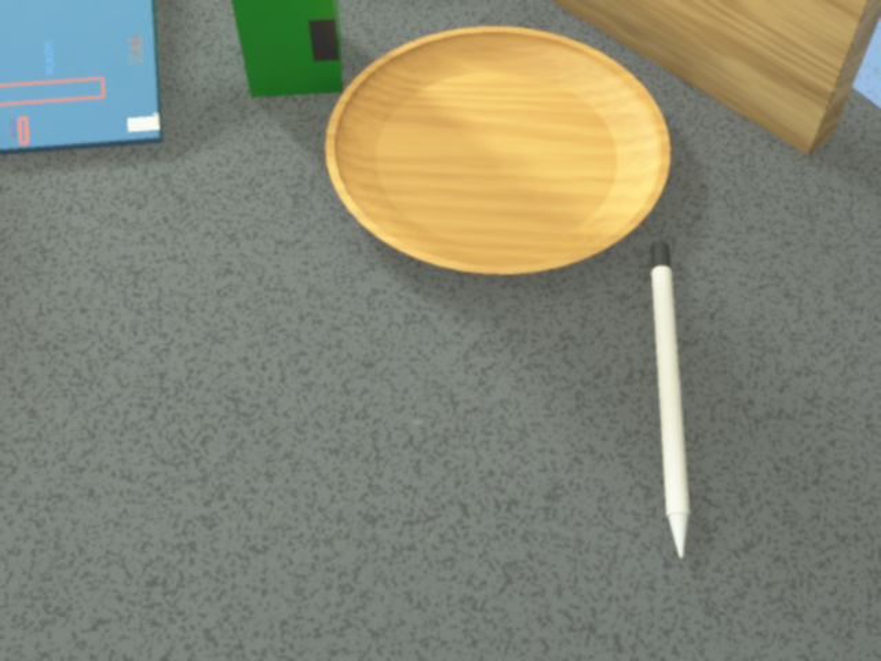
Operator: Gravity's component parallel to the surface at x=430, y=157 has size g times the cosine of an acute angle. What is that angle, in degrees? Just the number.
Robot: 90
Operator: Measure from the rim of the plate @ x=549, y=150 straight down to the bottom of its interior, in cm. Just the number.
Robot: 1.0
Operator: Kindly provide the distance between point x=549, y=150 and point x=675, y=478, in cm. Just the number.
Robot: 18.4
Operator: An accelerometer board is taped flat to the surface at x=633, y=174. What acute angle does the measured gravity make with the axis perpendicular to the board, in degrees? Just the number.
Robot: 21
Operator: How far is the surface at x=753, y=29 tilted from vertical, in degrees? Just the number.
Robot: 0
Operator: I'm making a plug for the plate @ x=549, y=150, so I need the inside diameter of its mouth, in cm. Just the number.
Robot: 15.5
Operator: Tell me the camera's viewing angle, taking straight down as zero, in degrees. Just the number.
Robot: 35
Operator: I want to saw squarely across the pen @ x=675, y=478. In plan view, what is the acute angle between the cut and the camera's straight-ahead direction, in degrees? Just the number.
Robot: 86
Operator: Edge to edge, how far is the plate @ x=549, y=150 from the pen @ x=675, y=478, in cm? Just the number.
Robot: 1.1
